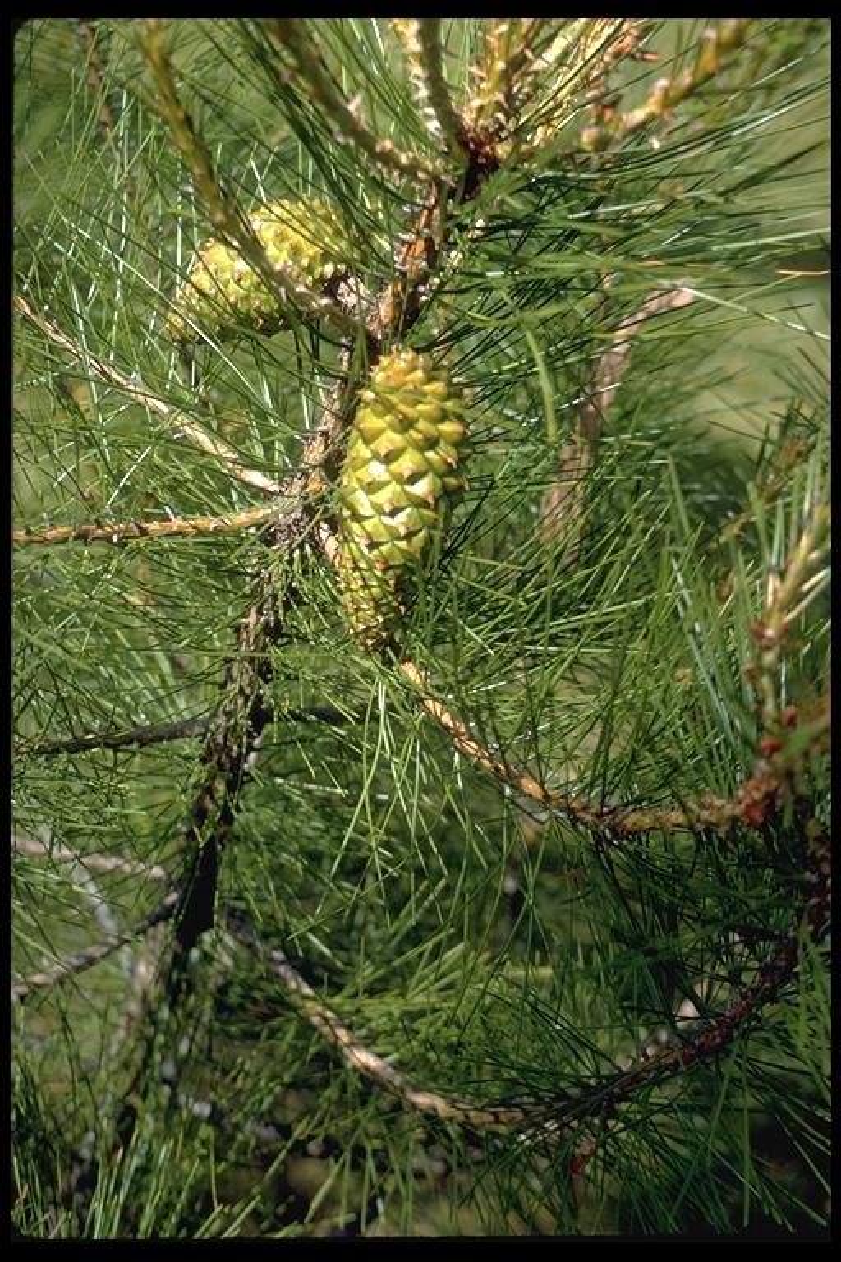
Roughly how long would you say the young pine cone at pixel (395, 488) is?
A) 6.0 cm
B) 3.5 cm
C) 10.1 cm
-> C) 10.1 cm
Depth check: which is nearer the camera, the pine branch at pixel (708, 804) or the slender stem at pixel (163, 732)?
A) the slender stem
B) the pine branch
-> B) the pine branch
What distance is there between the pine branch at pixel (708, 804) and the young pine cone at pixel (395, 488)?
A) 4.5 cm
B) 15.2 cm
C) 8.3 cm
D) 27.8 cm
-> B) 15.2 cm
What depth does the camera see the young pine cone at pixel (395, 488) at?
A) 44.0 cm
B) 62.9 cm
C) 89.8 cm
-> B) 62.9 cm
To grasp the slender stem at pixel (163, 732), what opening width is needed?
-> 0.7 cm
